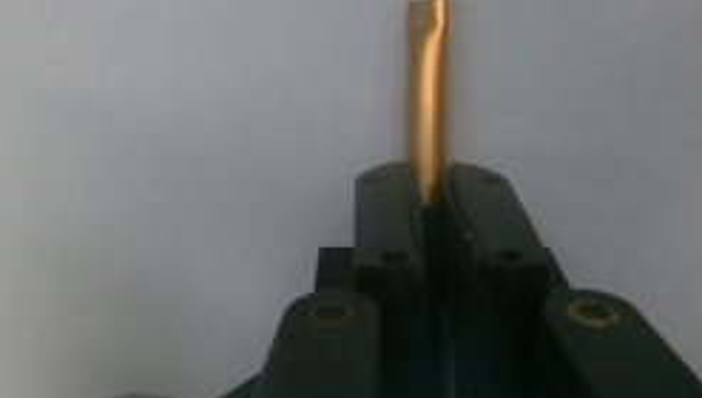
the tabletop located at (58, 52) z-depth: 0.12 metres
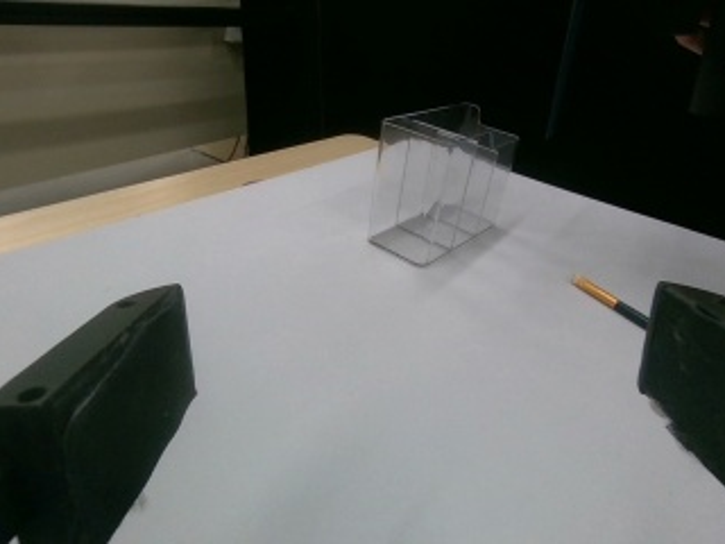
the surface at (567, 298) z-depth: 0.37 metres
